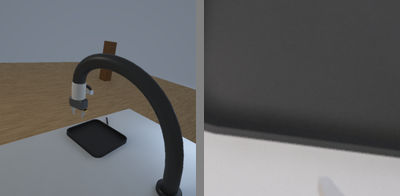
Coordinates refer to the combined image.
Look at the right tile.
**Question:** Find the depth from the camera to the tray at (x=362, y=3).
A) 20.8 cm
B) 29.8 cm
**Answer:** A)

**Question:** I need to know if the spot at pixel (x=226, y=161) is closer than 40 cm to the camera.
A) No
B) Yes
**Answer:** B)

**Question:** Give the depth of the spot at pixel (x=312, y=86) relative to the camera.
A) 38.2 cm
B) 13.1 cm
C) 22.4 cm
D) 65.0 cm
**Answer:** C)

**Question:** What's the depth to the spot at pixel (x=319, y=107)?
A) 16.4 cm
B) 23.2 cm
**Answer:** B)

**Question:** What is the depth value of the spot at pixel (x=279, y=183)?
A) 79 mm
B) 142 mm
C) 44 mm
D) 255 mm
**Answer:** D)

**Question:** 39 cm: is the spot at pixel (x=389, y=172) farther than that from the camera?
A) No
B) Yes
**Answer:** A)

